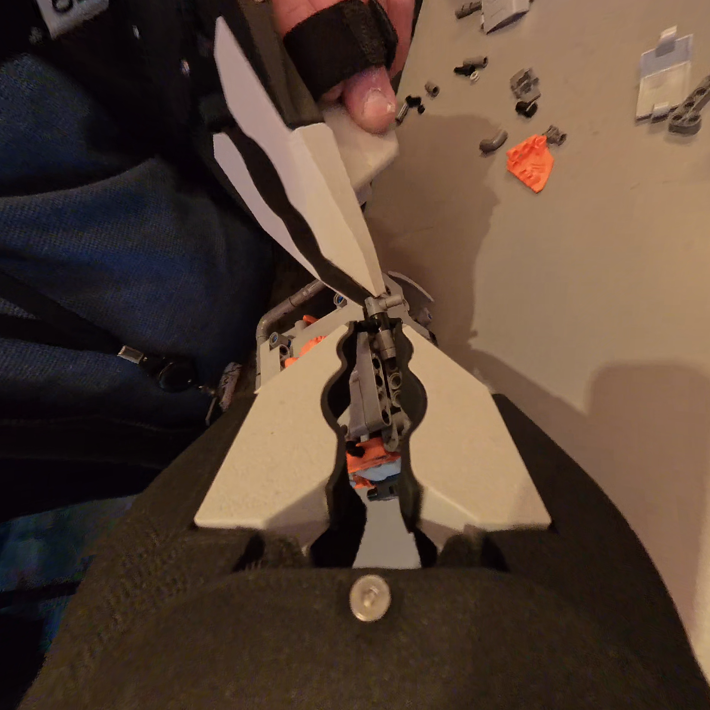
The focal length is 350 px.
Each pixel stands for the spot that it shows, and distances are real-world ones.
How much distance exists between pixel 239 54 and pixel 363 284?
0.278ft

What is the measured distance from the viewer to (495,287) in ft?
0.771

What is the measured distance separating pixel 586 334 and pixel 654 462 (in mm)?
73

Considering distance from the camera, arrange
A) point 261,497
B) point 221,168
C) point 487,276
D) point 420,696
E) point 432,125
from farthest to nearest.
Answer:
point 432,125 → point 487,276 → point 221,168 → point 261,497 → point 420,696

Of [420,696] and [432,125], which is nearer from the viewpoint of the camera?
[420,696]

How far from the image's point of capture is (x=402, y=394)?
0.108 meters

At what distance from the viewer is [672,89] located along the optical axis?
19.7 cm

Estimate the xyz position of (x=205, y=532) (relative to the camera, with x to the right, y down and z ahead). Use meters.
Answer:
(-0.026, 0.032, 0.063)

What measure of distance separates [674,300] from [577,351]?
0.050 m

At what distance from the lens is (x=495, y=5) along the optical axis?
11.97 inches

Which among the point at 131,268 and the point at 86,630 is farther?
the point at 131,268

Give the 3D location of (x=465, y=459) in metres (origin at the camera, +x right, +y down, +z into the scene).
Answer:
(0.024, 0.023, 0.074)

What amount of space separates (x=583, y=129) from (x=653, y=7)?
9.1cm

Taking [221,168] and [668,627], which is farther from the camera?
[221,168]

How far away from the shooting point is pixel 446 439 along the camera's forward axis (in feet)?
0.258

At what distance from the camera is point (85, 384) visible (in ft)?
0.840

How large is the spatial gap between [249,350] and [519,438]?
1.080 feet

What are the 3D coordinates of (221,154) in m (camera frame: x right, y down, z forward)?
(-0.060, -0.092, 0.164)

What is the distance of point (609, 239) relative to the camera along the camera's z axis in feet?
0.649

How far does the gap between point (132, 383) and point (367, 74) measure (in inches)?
10.34

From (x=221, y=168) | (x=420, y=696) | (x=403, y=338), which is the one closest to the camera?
(x=420, y=696)

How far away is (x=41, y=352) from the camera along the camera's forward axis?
0.767ft

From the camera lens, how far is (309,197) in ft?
0.423
